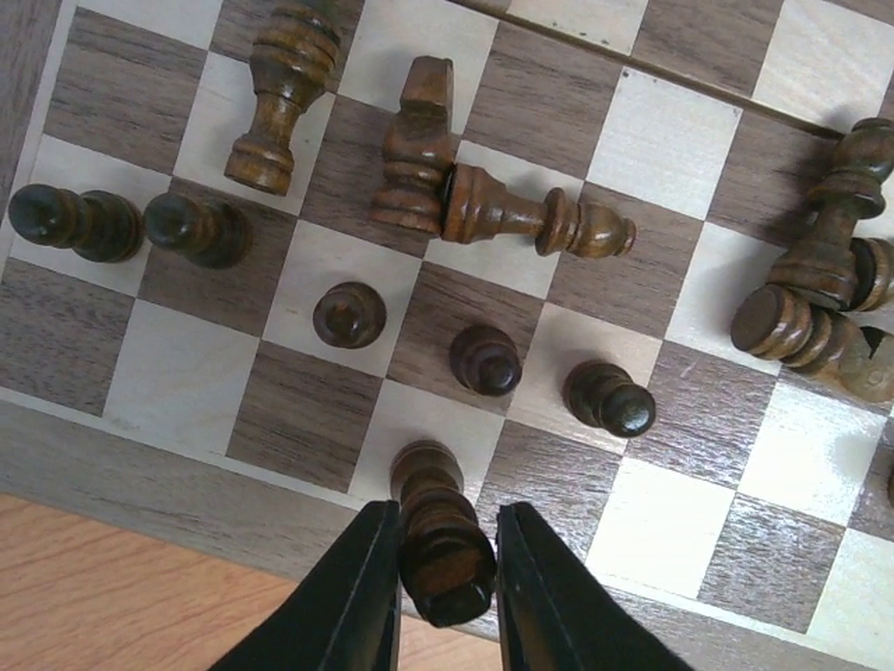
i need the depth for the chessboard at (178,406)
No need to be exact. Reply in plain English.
Maybe 129 millimetres.
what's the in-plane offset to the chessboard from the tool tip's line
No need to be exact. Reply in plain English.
About 65 millimetres left and 2 millimetres up.
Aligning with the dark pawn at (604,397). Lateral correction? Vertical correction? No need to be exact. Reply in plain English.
31 millimetres right and 15 millimetres up, then it's aligned.
